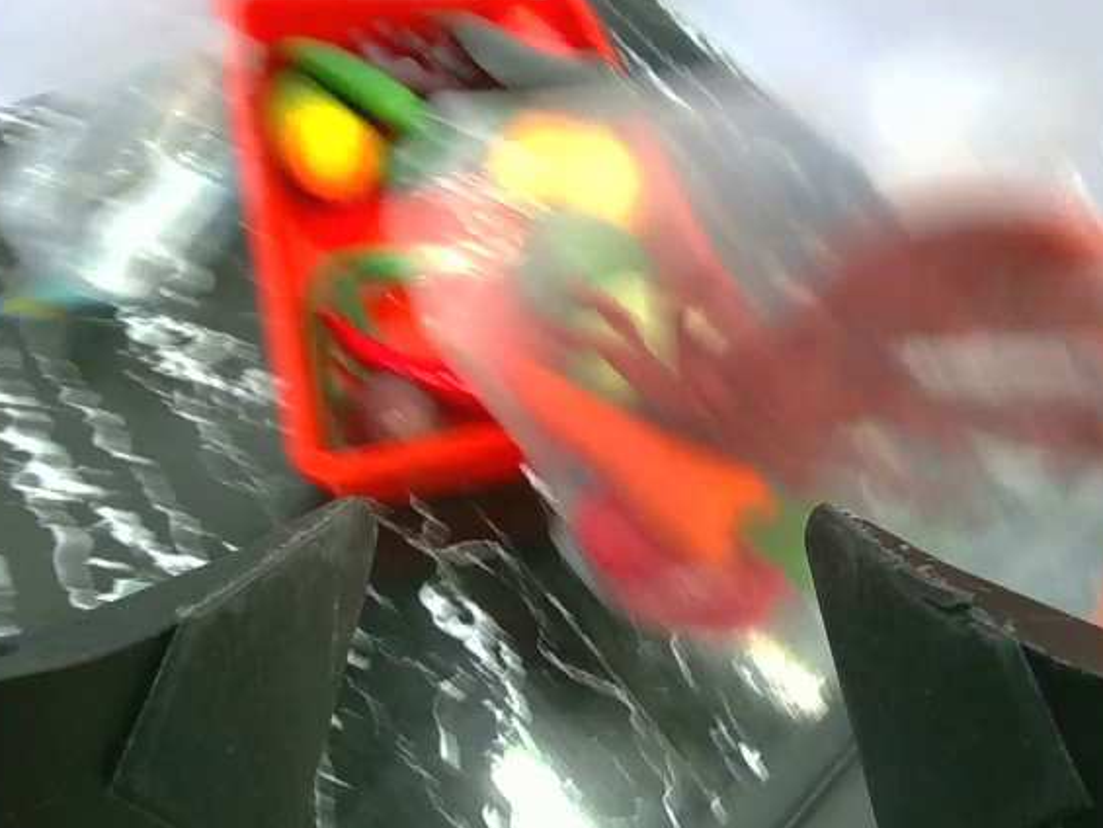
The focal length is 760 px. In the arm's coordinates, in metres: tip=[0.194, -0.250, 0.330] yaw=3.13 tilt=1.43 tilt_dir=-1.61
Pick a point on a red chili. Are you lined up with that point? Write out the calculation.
Red chili: at (430, 373)
Going straight down, the gripper lands at: (479, 767)
Gap right in the image ~ -0.055 m
Gap up in the image ~ 0.219 m
Image right, in the arm's axes = (cos(yaw), sin(yaw)) = (cos(3.13), sin(3.13)) = (-1.000, 0.012)
Image up, in the arm's axes = (-sin(yaw), cos(yaw)) = (-0.012, -1.000)
Move = gap right * image right + gap up * image up = -0.055 * (-1.000, 0.012) + 0.219 * (-0.012, -1.000) = (0.052, -0.220) m
New position = tip + move = (0.194, -0.250) + (0.052, -0.220) = (0.246, -0.470) m
Distance to move = sqrt(0.052**2 + (-0.220)**2) = 0.226 m
Lined up (within 0.02 m)? 0.226 >= 0.02, so no
